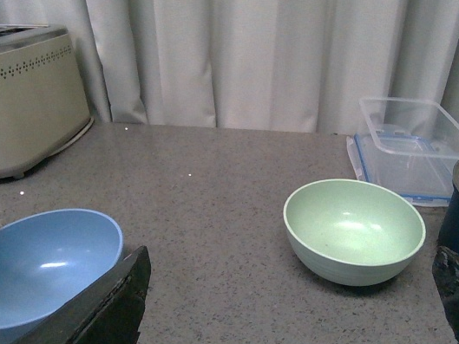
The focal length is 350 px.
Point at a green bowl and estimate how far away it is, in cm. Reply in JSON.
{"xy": [354, 230], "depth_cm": 39.6}
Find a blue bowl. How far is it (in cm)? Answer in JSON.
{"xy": [43, 265], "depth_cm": 34.9}
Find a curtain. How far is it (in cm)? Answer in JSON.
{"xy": [265, 44], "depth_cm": 58.5}
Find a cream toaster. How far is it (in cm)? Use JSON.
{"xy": [25, 96], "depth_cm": 50.7}
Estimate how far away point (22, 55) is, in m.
0.49
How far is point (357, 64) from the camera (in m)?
0.60
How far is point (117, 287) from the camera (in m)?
0.08
